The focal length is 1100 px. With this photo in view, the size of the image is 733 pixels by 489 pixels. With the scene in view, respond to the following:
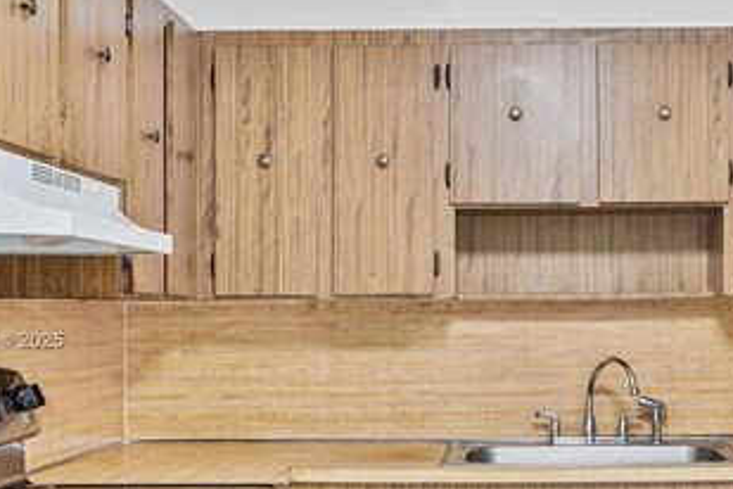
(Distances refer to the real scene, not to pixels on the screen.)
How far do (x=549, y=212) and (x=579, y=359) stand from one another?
480 millimetres

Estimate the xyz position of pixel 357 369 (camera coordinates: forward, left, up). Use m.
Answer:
(3.57, 0.03, -0.40)

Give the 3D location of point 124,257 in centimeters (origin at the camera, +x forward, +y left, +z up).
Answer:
(277, 58, -4)

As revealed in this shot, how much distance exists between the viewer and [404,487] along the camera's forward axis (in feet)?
9.55

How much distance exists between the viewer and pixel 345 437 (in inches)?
140

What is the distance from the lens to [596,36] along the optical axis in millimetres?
3224

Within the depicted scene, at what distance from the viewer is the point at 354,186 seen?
329 centimetres

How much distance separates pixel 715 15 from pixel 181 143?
1.69 metres

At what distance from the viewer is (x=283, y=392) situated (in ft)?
11.8

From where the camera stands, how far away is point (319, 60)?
3.33 meters

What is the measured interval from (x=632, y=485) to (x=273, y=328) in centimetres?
132

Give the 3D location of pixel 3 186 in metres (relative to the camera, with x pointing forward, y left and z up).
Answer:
(2.08, 0.63, 0.10)

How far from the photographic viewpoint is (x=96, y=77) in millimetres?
2593

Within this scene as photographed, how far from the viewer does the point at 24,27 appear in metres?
2.23

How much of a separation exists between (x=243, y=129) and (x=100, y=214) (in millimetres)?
910

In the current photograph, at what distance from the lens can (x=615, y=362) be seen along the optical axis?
11.3 ft

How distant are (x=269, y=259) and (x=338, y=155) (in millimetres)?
366

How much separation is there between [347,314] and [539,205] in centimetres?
75
